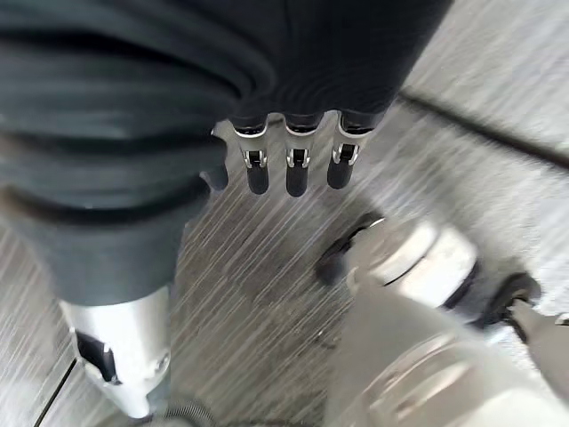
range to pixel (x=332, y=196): 548 mm.
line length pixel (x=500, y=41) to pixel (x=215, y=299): 724 mm.
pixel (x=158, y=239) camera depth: 62 mm.
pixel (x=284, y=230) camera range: 579 mm.
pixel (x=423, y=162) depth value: 508 mm.
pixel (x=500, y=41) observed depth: 459 mm.
